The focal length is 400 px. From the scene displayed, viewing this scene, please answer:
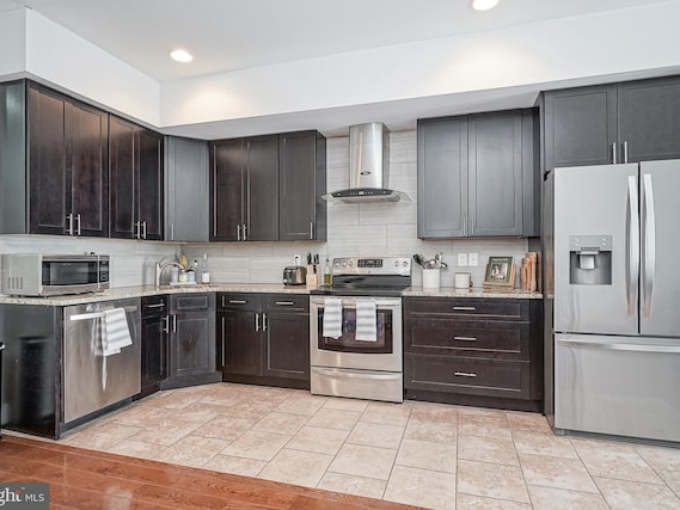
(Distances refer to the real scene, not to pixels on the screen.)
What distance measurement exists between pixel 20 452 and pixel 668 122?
469 centimetres

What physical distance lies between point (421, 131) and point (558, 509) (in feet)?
9.31

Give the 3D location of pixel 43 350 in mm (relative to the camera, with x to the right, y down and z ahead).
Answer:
(-1927, 623, 2652)

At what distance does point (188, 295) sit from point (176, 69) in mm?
1986

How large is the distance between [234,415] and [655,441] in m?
2.82

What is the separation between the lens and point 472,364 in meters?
3.10

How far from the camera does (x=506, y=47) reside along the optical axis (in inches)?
111

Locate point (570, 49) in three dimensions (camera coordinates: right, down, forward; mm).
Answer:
(1575, -1402, 2699)

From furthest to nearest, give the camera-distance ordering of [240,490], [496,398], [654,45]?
1. [496,398]
2. [654,45]
3. [240,490]

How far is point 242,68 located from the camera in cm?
349

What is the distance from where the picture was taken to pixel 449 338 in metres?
3.15

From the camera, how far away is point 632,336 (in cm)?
250

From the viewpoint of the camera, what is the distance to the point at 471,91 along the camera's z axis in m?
2.90

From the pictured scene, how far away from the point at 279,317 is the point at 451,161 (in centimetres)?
204

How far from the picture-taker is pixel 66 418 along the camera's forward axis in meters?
2.66

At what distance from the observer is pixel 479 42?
2.87m

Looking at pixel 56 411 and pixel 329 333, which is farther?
pixel 329 333

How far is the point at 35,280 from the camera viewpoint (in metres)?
2.70

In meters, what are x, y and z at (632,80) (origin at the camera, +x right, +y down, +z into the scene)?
(2.03, -1.21, 2.73)

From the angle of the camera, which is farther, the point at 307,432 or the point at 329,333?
the point at 329,333

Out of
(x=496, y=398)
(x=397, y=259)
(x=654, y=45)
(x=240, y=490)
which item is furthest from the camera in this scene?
(x=397, y=259)

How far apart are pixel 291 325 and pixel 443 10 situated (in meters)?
2.68

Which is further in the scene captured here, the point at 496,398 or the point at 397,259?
the point at 397,259
